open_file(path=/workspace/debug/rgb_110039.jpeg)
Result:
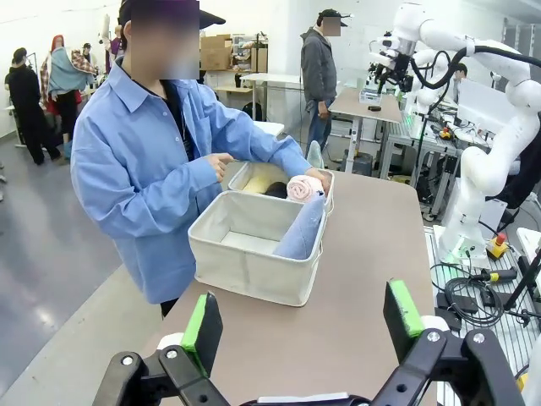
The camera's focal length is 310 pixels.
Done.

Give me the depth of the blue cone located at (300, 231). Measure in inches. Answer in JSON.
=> {"value_in": 27}
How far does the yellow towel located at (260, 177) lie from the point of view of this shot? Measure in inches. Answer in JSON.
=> {"value_in": 40}
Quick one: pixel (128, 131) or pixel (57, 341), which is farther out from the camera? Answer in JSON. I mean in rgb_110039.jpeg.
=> {"value": "pixel (57, 341)"}
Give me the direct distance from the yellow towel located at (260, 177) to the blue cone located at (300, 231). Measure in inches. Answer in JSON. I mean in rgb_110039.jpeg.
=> {"value_in": 14}
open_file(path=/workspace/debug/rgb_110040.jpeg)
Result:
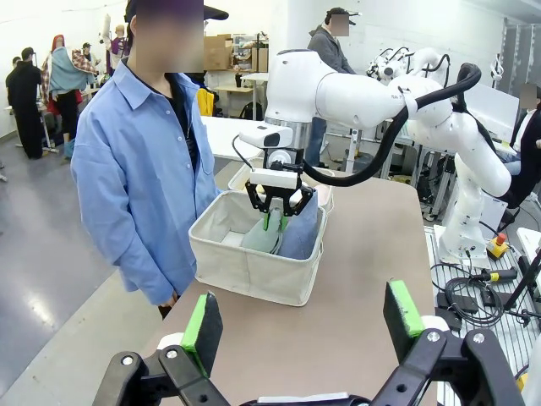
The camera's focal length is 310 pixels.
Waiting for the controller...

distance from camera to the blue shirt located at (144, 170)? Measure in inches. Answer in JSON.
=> {"value_in": 28}
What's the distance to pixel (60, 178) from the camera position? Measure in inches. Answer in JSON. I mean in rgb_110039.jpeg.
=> {"value_in": 121}
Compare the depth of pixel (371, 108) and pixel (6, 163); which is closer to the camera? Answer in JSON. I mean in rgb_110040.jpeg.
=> {"value": "pixel (371, 108)"}
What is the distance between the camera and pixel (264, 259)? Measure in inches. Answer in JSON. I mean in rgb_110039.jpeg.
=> {"value_in": 24}
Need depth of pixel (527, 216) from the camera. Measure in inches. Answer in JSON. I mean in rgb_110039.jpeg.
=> {"value_in": 104}
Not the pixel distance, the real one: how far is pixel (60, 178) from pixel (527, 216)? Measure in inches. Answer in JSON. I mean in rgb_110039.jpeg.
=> {"value_in": 217}
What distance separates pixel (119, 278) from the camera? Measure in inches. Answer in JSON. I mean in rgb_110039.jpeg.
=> {"value_in": 73}
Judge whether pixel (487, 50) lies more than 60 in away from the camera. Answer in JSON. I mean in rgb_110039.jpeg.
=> {"value": false}
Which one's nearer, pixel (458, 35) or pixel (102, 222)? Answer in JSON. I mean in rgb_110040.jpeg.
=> {"value": "pixel (102, 222)"}
